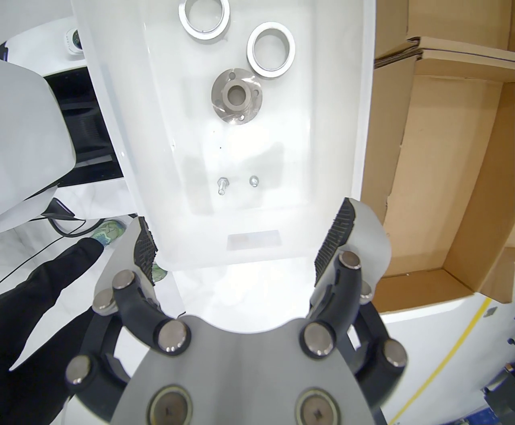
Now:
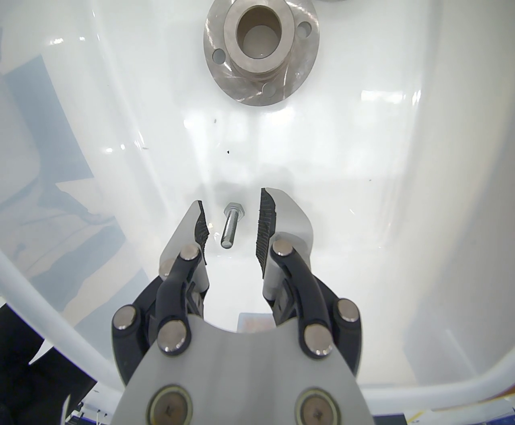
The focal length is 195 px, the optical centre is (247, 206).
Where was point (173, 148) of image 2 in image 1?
[189, 145]
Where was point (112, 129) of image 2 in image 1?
[155, 134]
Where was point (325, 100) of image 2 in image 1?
[267, 122]
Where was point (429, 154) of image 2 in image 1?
[321, 148]
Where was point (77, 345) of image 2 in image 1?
[152, 230]
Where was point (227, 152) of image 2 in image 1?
[220, 147]
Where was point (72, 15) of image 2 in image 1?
[140, 73]
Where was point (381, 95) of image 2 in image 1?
[293, 120]
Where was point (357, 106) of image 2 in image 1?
[283, 125]
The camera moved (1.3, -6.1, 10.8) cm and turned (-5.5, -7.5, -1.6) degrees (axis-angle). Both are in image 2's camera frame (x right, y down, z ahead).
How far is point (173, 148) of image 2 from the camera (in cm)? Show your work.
Match in image 1: (189, 145)
Lens distortion: small
Without the rotation = (189, 145) rotated by (5.5, 7.5, 1.6) degrees = (216, 125)
Parallax in x = 216 − 173 = 43 px
Pixels from centre = 216 − 247 = -31 px
Depth = (focal length × move right − pixels from centre × move ahead) ÷ parallax = (195 × 1.3 − (-31) × 10.8) ÷ 43 = (253.5 − (-334.8)) ÷ 43 = 588.3 ÷ 43 = 13.7 cm
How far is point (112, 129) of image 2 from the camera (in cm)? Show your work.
Match in image 1: (155, 134)
Lens distortion: small
Without the rotation = (155, 134) rotated by (5.5, 7.5, 1.6) degrees = (184, 114)
Parallax in x = 184 − 112 = 72 px
Pixels from centre = 184 − 247 = -63 px
Depth = (focal length × move right − pixels from centre × move ahead) ÷ parallax = (195 × 1.3 − (-63) × 10.8) ÷ 72 = (253.5 − (-680.4)) ÷ 72 = 933.9 ÷ 72 = 13.0 cm
